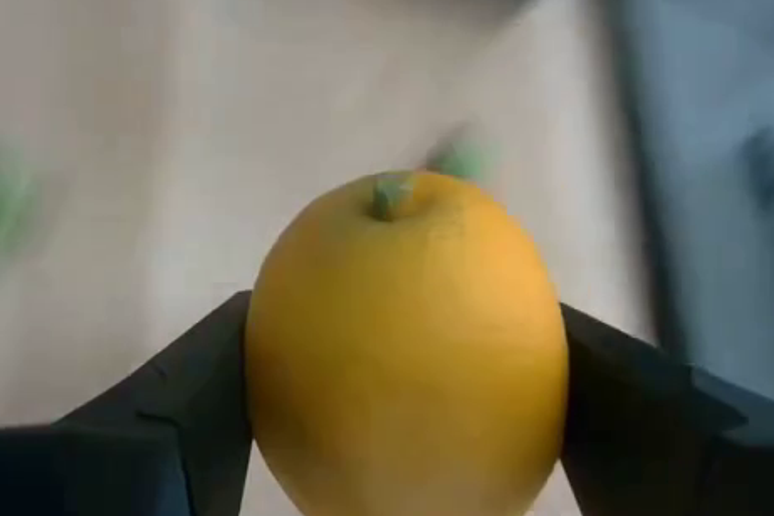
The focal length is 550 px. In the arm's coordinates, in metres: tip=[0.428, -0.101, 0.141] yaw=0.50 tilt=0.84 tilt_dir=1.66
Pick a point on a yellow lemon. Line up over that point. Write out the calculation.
Yellow lemon: at (400, 338)
Where the gripper would land: (401, 319)
Error right in the picture ≈ -0.017 m
Error up in the picture ≈ -0.010 m
Picture right, in the arm's axes = (cos(yaw), sin(yaw)) = (cos(0.50), sin(0.50)) = (0.878, 0.479)
Picture up, in the arm's axes = (-sin(yaw), cos(yaw)) = (-0.479, 0.878)
Move = error right · picture right + error up · picture up = -0.017 · (0.878, 0.479) + (-0.010) · (-0.479, 0.878) = (-0.010, -0.017) m
Target = tip + move = (0.428, -0.101) + (-0.010, -0.017) = (0.418, -0.118) m
Length of the move = √((-0.010)² + (-0.017)²) = 0.01972 m
Lined up before the move (within 0.02 m)? 0.01972 < 0.02, so yes
